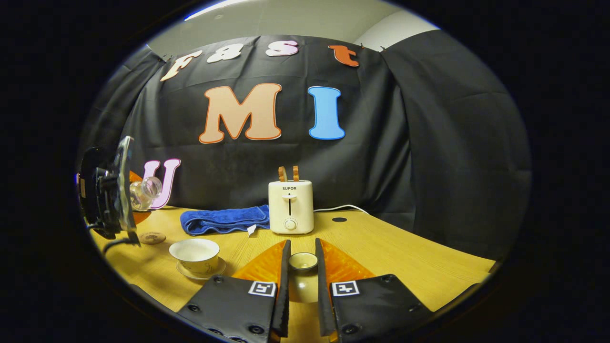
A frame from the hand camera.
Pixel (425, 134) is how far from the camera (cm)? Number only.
50.6
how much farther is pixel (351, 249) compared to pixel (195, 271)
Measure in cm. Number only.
16.4
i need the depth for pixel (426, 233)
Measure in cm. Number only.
47.6
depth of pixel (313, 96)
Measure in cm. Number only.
64.3
